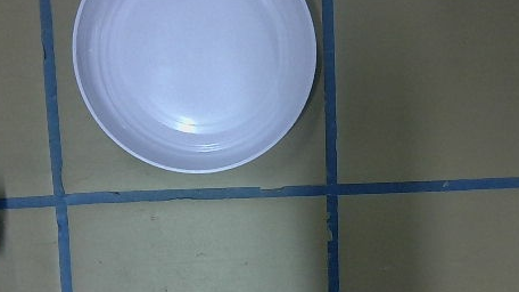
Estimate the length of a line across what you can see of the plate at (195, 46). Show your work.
Physical size: about 20.0 cm
Opposite edges: (73, 50), (315, 50)
Size in the image = 315 - 73 = 242 px
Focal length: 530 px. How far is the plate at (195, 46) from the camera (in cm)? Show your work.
Distance from the camera = focal length * physical size / size in the image = 530 * 20.0 / 242 = 43.8 cm
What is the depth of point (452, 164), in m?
0.475
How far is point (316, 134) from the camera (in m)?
0.468
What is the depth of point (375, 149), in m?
0.471
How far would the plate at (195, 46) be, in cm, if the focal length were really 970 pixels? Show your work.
Distance from the camera = focal length * physical size / size in the image = 970 * 20.0 / 242 = 80.2 cm
